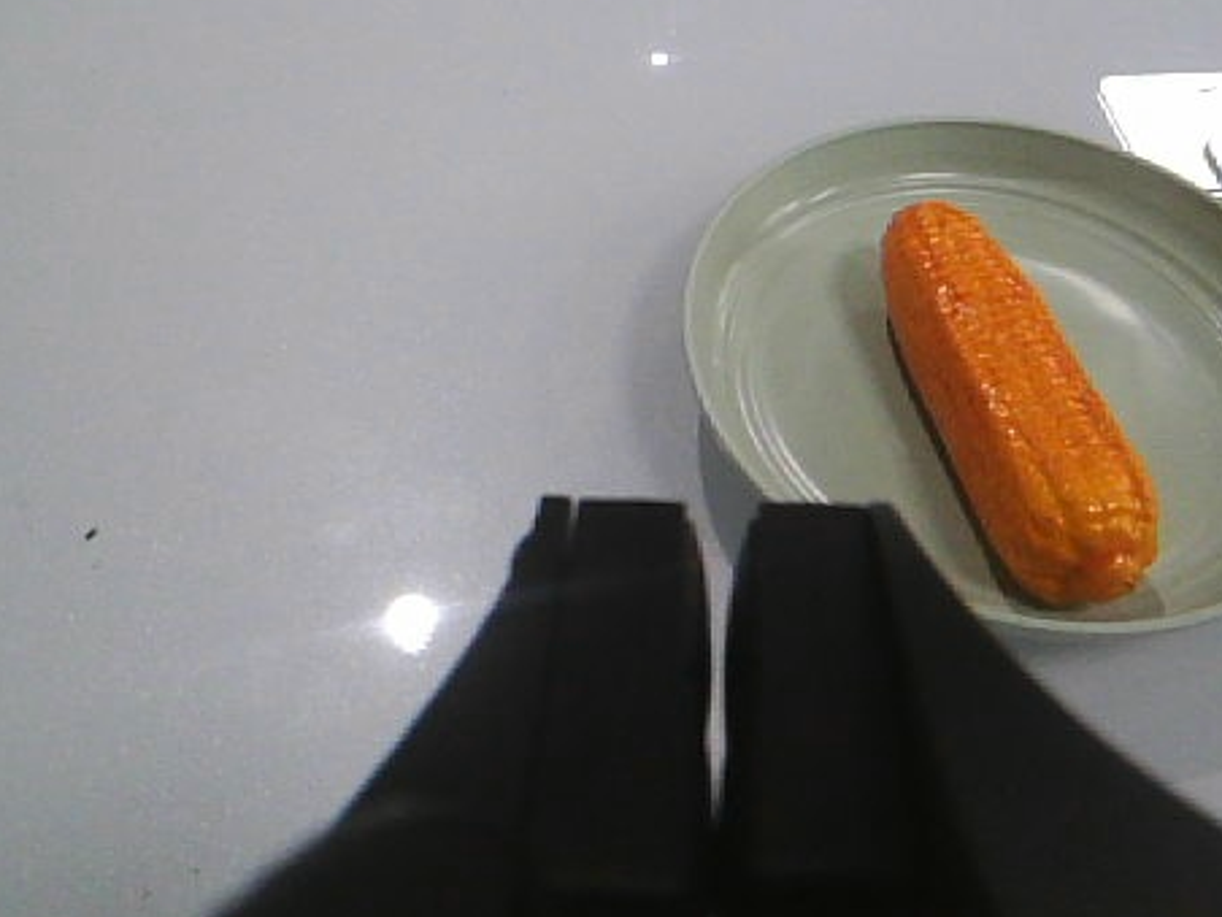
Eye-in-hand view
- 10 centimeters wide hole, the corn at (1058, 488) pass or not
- yes
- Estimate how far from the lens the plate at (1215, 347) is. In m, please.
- ~0.419 meters
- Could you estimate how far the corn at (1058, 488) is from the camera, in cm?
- ~33.6 centimeters
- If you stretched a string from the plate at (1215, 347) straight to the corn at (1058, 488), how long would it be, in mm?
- ~114 millimeters
